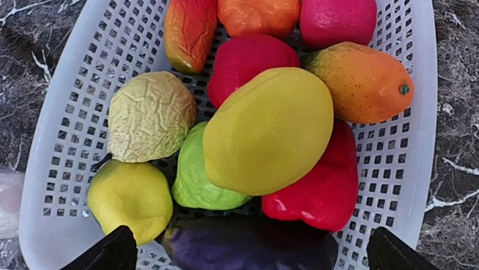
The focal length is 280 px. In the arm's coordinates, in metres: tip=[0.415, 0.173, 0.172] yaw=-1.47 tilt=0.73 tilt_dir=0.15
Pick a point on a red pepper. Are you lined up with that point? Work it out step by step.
Red pepper: at (322, 198)
Spot straight below the gripper: (259, 218)
Error right in the picture: about 0.043 m
Error up in the picture: about 0.014 m
Picture right, in the arm's axes = (cos(yaw), sin(yaw)) = (cos(-1.47), sin(-1.47)) = (0.101, -0.995)
Picture up, in the arm's axes = (-sin(yaw), cos(yaw)) = (0.995, 0.101)
Move = error right * picture right + error up * picture up = 0.043 * (0.101, -0.995) + 0.014 * (0.995, 0.101) = (0.018, -0.041) m
New position = tip + move = (0.415, 0.173) + (0.018, -0.041) = (0.433, 0.132) m
Length of the move = sqrt(0.018^2 + (-0.041)^2) = 0.045 m
Lined up (within 0.02 m)? 0.045 >= 0.02, so no
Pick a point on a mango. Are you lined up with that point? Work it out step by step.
Mango: at (267, 137)
Spot straight below the gripper: (259, 218)
Error right in the picture: about 0.006 m
Error up in the picture: about 0.047 m
Picture right, in the arm's axes = (cos(yaw), sin(yaw)) = (cos(-1.47), sin(-1.47)) = (0.101, -0.995)
Picture up, in the arm's axes = (-sin(yaw), cos(yaw)) = (0.995, 0.101)
Move = error right * picture right + error up * picture up = 0.006 * (0.101, -0.995) + 0.047 * (0.995, 0.101) = (0.047, -0.001) m
New position = tip + move = (0.415, 0.173) + (0.047, -0.001) = (0.462, 0.172) m
Length of the move = sqrt(0.047^2 + (-0.001)^2) = 0.047 m
Lined up (within 0.02 m)? 0.047 >= 0.02, so no
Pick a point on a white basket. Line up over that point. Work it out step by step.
White basket: at (116, 40)
Spot straight below the gripper: (259, 218)
Error right in the picture: about -0.120 m
Error up in the picture: about 0.139 m
Picture right, in the arm's axes = (cos(yaw), sin(yaw)) = (cos(-1.47), sin(-1.47)) = (0.101, -0.995)
Picture up, in the arm's axes = (-sin(yaw), cos(yaw)) = (0.995, 0.101)
Move = error right * picture right + error up * picture up = -0.120 * (0.101, -0.995) + 0.139 * (0.995, 0.101) = (0.126, 0.133) m
New position = tip + move = (0.415, 0.173) + (0.126, 0.133) = (0.541, 0.306) m
Length of the move = sqrt(0.126^2 + 0.133^2) = 0.183 m
Lined up to begin with (within 0.02 m)? 0.183 >= 0.02, so no
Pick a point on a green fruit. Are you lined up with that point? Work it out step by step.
Green fruit: at (192, 190)
Spot straight below the gripper: (259, 218)
Error right in the picture: about -0.048 m
Error up in the picture: about 0.020 m
Picture right, in the arm's axes = (cos(yaw), sin(yaw)) = (cos(-1.47), sin(-1.47)) = (0.101, -0.995)
Picture up, in the arm's axes = (-sin(yaw), cos(yaw)) = (0.995, 0.101)
Move = error right * picture right + error up * picture up = -0.048 * (0.101, -0.995) + 0.020 * (0.995, 0.101) = (0.015, 0.050) m
New position = tip + move = (0.415, 0.173) + (0.015, 0.050) = (0.430, 0.223) m
Length of the move = sqrt(0.015^2 + 0.050^2) = 0.052 m
Lined up (within 0.02 m)? 0.052 >= 0.02, so no
